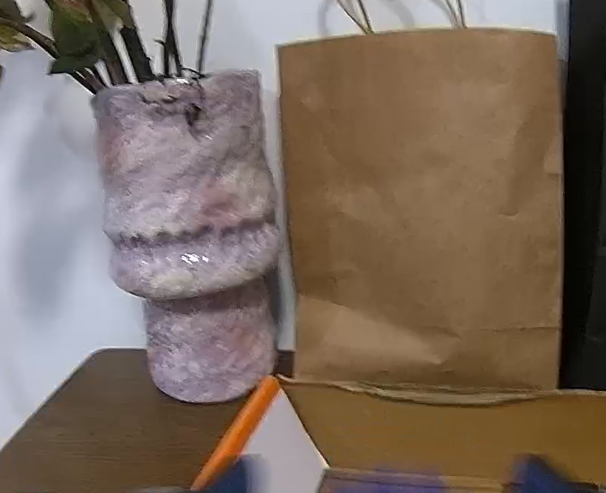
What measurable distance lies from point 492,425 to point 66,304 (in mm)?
454

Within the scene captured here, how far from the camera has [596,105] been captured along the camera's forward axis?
0.30 m

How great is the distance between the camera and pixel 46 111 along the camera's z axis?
494mm

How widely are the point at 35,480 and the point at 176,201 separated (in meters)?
0.22

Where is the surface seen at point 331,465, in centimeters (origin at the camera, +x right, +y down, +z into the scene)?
(1.5, 13.0, 31.1)

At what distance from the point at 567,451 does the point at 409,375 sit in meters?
0.15

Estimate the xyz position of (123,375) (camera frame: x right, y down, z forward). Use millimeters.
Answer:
(-164, 110, 469)

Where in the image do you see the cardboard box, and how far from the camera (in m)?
[539,426], 0.266 m

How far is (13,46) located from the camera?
0.32m

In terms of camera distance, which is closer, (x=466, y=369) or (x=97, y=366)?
(x=466, y=369)

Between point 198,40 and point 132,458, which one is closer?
point 132,458

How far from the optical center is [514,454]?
0.28 meters

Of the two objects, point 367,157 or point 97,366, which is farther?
point 97,366

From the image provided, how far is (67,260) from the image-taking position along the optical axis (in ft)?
1.75

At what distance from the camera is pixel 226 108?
0.35 metres

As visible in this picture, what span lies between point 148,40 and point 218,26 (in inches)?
2.53

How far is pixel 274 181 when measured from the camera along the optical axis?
0.44 meters

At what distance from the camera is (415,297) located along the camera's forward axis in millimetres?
393
